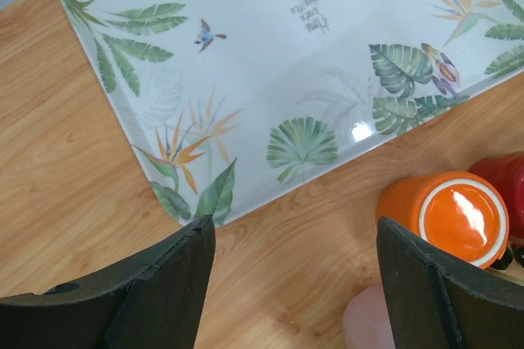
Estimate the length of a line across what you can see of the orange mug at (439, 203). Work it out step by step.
Real size ≈ 10.0 cm
Edge pixels: (396, 182), (507, 236)
Size in the image = √((507 − 396)² + (236 − 182)²) = 123 px
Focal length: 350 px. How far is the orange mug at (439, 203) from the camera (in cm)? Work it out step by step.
Distance from the camera = focal length × real size / size in the image = 350 × 10.0 / 123 = 28.5 cm
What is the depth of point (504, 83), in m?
0.367
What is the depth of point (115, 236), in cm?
33.6
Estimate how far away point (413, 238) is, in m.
0.118
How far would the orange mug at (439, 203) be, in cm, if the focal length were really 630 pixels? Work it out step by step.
Distance from the camera = focal length × real size / size in the image = 630 × 10.0 / 123 = 51.2 cm
